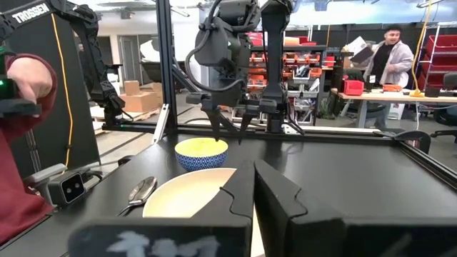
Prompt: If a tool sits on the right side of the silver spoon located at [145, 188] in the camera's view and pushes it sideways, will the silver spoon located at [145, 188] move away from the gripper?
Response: Yes.

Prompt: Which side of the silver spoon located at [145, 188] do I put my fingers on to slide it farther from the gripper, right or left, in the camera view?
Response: Right.

